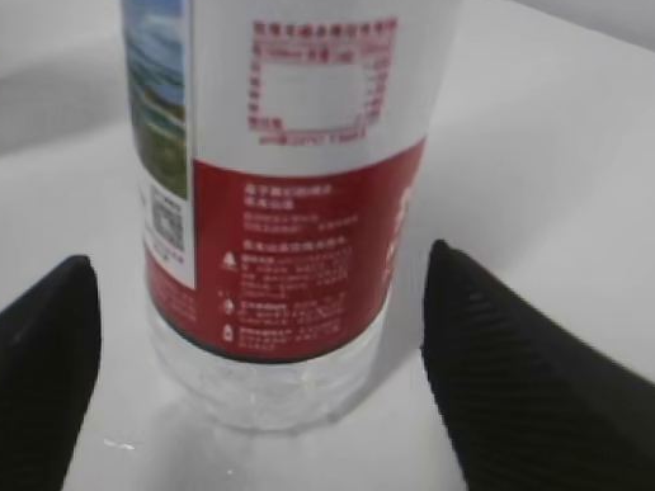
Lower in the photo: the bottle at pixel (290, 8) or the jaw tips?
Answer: the jaw tips
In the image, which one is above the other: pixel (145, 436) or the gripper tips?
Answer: the gripper tips
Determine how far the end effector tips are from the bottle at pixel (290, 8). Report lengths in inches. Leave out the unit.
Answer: 2.3
